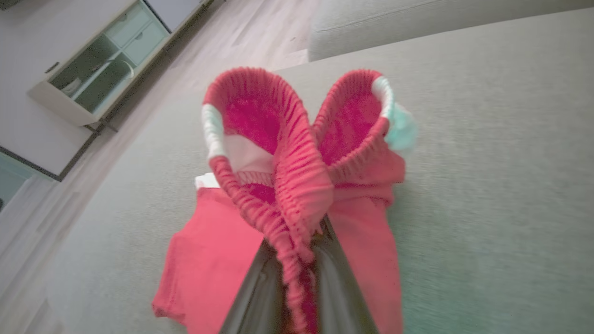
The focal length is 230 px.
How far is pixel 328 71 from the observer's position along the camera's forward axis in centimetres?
33.2

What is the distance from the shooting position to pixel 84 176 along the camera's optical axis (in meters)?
1.595

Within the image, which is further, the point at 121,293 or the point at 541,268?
the point at 121,293

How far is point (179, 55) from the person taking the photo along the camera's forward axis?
220.9 cm

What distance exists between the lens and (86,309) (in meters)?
0.284

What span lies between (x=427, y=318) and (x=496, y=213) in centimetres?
7.9

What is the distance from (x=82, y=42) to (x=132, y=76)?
1.356 ft

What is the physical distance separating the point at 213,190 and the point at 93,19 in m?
2.486

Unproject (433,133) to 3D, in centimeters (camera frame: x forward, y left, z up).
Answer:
(19.4, -11.2, 2.8)

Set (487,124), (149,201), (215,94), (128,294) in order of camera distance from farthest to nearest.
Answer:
(149,201)
(128,294)
(487,124)
(215,94)

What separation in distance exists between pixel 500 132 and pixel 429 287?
0.127m

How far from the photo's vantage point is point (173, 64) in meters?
2.127

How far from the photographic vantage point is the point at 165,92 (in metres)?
1.785

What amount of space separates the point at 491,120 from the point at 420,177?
0.072 meters

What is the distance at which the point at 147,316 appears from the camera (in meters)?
0.227

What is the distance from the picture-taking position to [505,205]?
14.3 cm

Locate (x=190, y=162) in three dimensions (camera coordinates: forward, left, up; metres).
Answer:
(0.335, 0.152, 0.006)

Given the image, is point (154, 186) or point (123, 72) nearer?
point (154, 186)

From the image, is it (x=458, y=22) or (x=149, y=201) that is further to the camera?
(x=458, y=22)

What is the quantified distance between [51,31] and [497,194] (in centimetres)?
256.7

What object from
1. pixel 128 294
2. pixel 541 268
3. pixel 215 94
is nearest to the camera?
pixel 215 94

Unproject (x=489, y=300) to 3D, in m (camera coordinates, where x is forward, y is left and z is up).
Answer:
(0.121, -0.108, -0.075)

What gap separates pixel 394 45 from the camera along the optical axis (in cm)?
31.5
